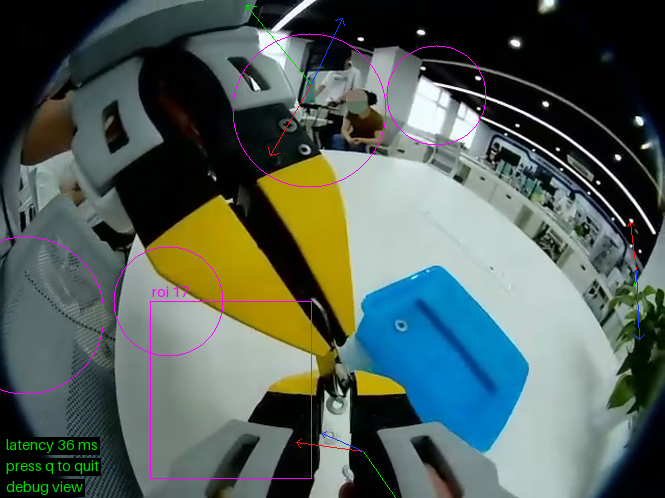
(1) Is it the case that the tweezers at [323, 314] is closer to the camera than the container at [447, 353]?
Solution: yes
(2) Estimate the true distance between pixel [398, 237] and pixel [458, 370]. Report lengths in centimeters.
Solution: 24.0 centimeters
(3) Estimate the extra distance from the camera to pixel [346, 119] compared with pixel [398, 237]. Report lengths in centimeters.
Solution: 151.2 centimeters
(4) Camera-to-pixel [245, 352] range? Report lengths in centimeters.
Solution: 17.2 centimeters
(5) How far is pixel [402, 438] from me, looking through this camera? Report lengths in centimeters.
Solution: 4.6 centimeters
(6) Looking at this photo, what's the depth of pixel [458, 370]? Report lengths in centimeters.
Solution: 19.0 centimeters
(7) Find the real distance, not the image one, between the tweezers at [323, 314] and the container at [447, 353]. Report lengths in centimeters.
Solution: 21.6 centimeters
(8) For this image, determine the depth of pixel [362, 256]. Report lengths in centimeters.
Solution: 30.5 centimeters
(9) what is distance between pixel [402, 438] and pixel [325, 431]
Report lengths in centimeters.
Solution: 12.3 centimeters
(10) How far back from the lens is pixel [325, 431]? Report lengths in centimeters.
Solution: 13.4 centimeters
